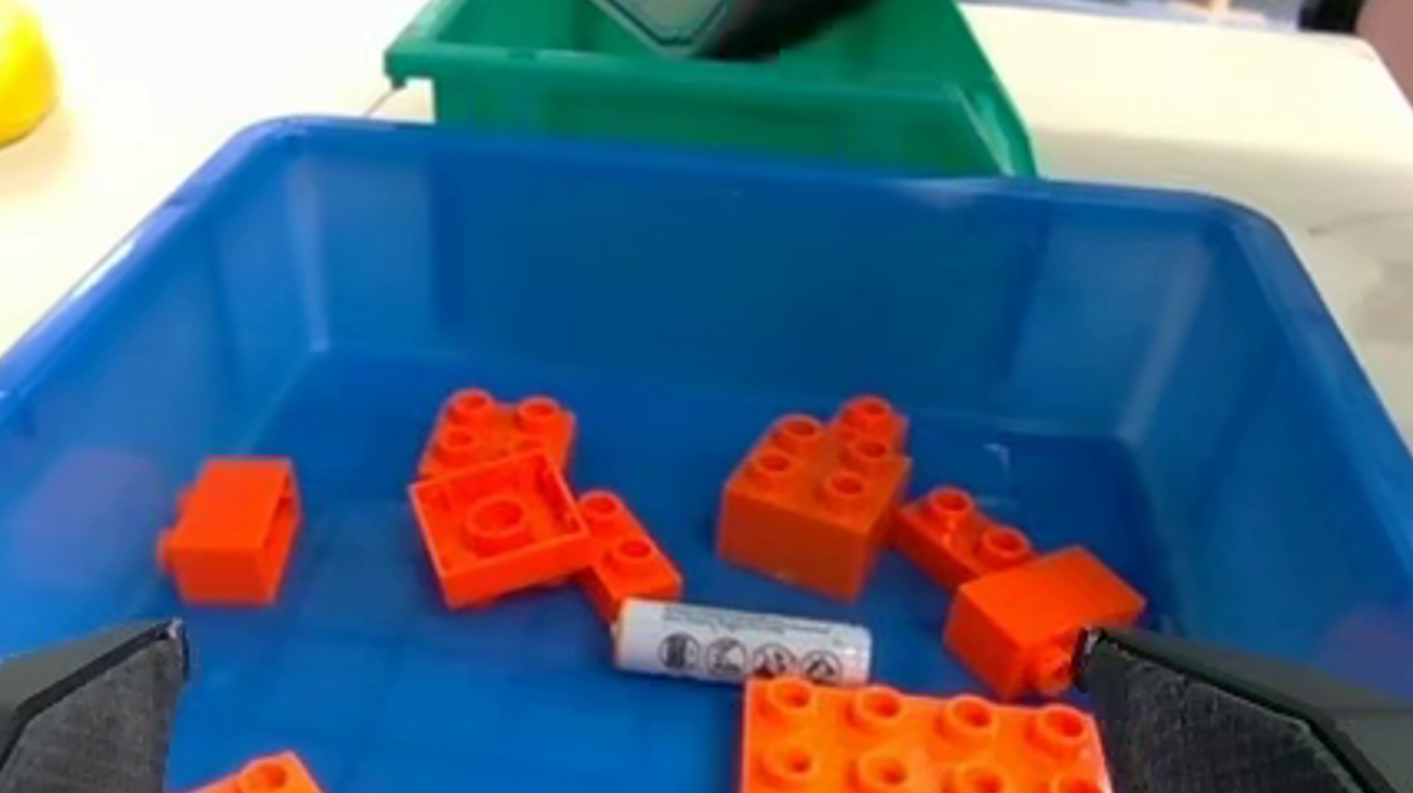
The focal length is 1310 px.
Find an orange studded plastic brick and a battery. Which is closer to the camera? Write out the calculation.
Orange studded plastic brick: pixel (502, 525), depth ≈ 26.9 cm
Battery: pixel (671, 642), depth ≈ 24.0 cm
Compare the depths: 24.0 < 26.9
Closer to the camera: battery
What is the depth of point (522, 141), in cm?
30.8
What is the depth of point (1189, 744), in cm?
8.6
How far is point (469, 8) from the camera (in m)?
0.35
